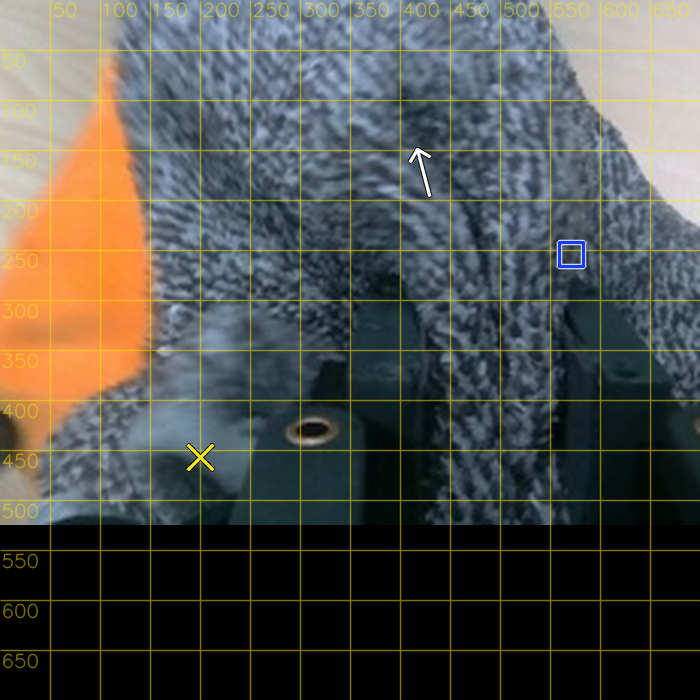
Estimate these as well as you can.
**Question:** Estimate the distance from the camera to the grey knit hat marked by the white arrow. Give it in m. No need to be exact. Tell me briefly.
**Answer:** Maybe 0.09 m.

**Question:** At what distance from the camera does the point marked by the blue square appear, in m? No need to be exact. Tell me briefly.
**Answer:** That's 0.09 m.

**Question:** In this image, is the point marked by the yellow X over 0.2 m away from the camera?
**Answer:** no

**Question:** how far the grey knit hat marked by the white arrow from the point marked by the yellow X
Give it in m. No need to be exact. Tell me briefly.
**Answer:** I'd say 0.05 m.

